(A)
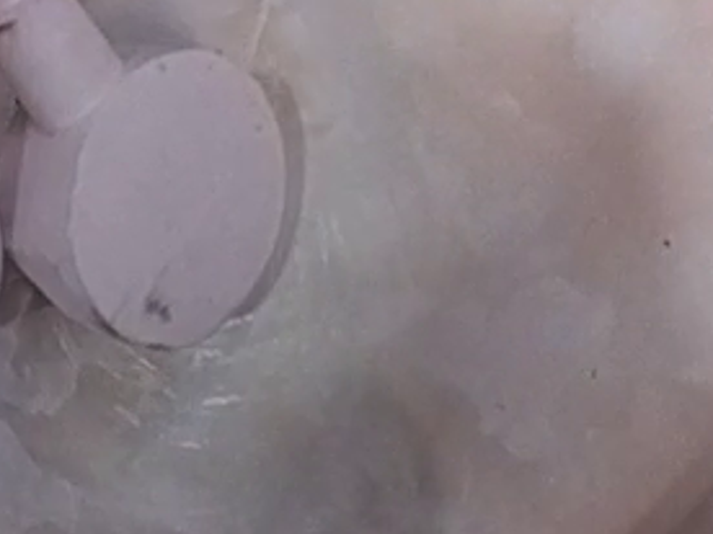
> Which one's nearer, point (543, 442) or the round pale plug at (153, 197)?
The round pale plug at (153, 197)
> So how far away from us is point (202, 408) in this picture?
134 millimetres
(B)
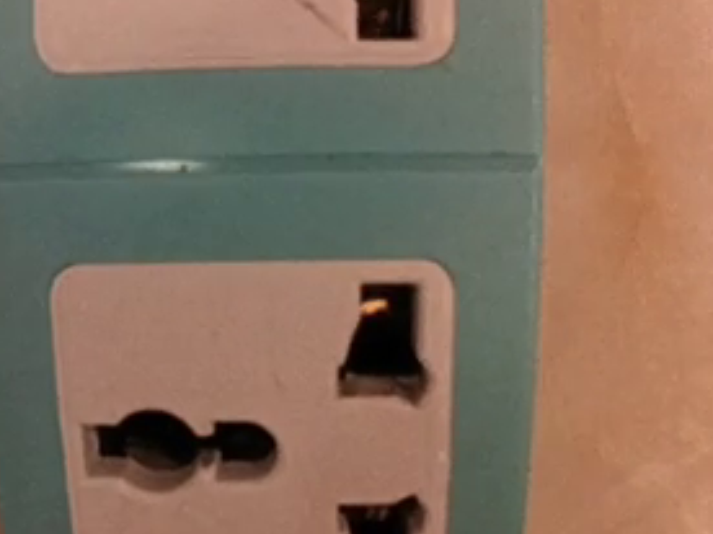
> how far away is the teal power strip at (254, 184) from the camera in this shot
71 millimetres
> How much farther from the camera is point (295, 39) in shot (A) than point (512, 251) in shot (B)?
59 millimetres
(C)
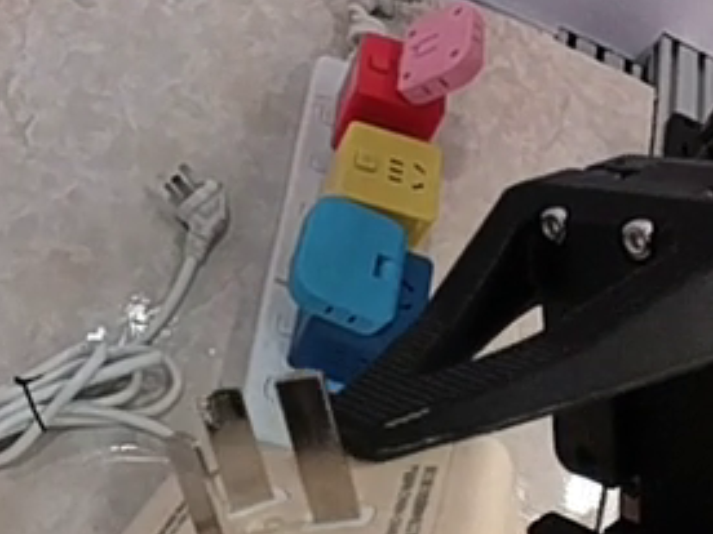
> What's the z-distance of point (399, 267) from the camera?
475 millimetres
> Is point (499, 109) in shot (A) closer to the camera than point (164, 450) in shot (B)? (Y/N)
N
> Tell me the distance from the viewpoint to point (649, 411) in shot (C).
184 millimetres
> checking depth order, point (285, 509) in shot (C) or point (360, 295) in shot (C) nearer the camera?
Point (285, 509) in shot (C)
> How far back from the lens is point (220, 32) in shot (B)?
69 millimetres
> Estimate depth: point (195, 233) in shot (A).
106 millimetres
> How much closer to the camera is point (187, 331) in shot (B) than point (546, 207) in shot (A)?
61 millimetres
